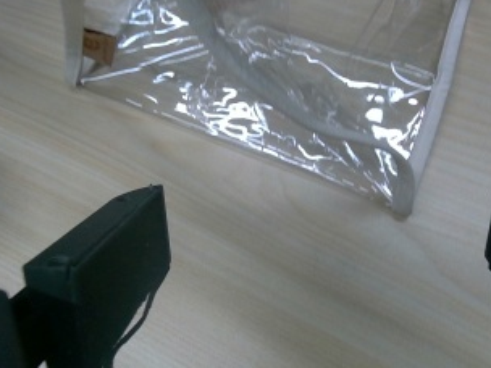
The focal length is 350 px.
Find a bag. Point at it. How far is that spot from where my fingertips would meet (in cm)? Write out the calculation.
Where the fingertips would meet: pixel (324, 194), depth: about 11.2 cm
Bag: pixel (297, 66), depth: about 24.7 cm
Forward = object depth - fingertip depth = 24.7 - 11.2 = 13.5 cm
Right of the fingertips: about -0.8 cm
Down from the fingertips: about -8.2 cm
Total distance = sqrt(forward^2 + right^2 + down^2) = sqrt(13.5^2 + (-0.8)^2 + (-8.2)^2) = 15.8 cm
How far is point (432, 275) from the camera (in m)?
0.183
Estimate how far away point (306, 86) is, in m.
0.240
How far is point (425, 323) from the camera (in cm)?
17.3
